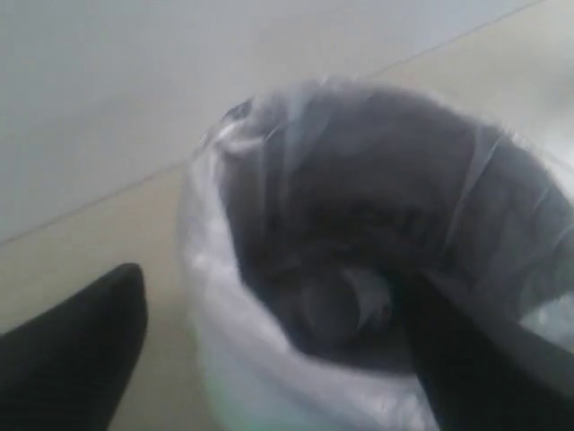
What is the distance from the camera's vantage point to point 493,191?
12.68 inches

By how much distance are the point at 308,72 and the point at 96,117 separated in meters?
0.300

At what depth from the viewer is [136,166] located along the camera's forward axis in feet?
1.705

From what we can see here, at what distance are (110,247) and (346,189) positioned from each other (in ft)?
0.884

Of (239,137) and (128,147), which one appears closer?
(239,137)

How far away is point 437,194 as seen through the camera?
36.4 centimetres

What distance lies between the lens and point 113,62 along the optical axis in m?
0.395

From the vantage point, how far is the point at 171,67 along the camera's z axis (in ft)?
1.465

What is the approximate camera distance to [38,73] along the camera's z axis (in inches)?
14.28

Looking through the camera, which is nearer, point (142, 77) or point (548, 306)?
point (548, 306)

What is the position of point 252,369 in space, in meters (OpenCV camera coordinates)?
(-0.015, 0.079, 0.202)

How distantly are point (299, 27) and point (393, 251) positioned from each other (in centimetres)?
29.1

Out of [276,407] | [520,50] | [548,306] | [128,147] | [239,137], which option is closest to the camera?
[276,407]

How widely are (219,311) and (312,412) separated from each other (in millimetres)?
62

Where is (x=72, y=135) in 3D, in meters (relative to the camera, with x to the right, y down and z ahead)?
(-0.203, -0.058, 0.425)

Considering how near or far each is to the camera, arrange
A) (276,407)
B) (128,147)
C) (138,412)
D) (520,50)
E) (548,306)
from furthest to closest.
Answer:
(520,50) > (128,147) > (138,412) > (548,306) > (276,407)

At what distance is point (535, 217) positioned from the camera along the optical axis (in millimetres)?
295

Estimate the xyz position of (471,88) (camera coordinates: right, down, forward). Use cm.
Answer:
(31.0, -17.8, 74.1)

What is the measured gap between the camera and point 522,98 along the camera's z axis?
73.9 cm

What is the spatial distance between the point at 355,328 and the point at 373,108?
0.200 m

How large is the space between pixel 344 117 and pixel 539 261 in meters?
0.175

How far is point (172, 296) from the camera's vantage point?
46.4 centimetres

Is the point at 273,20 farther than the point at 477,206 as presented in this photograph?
Yes
